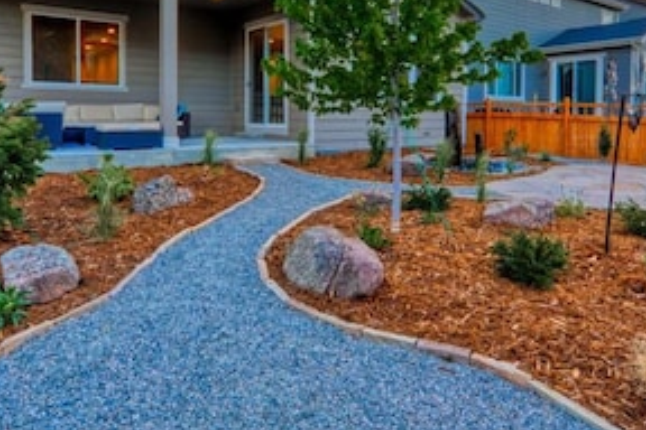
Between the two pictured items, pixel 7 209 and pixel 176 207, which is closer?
pixel 7 209

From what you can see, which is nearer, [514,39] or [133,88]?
[514,39]

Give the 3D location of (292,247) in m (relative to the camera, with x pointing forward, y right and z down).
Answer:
(4.44, -0.23, 0.21)

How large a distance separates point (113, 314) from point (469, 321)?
2336 millimetres

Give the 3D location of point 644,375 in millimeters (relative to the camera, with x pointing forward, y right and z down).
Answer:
(2817, 1582, 751)

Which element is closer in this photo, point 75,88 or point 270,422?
point 270,422

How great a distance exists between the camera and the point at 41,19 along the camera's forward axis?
32.6ft

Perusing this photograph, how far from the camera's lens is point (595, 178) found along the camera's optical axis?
921 cm

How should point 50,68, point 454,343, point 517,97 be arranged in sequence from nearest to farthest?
point 454,343 < point 50,68 < point 517,97

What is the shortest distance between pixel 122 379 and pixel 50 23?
9.38m

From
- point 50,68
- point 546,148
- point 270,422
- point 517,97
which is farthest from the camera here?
point 517,97

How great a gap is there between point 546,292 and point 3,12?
10.2 m

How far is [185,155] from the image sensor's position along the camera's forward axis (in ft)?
29.5

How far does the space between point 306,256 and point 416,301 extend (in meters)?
0.87

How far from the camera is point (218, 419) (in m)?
2.69

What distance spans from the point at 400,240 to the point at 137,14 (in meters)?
8.59

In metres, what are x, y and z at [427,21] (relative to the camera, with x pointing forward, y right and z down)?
(4.54, 0.92, -1.72)

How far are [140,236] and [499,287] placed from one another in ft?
10.8

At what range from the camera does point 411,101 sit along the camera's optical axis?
5122 mm

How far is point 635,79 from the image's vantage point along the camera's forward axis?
57.4 ft

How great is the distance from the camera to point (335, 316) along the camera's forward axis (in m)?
3.75

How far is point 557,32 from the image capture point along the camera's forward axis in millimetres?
21435

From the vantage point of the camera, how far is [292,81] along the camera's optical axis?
5170mm
